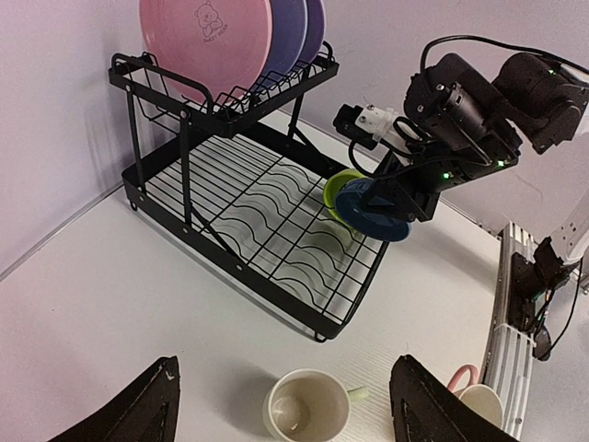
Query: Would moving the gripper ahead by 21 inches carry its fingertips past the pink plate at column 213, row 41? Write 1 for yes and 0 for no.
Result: 1
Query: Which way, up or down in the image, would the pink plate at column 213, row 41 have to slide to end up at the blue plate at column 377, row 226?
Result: down
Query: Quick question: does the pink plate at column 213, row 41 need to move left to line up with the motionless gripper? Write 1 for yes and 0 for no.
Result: 0
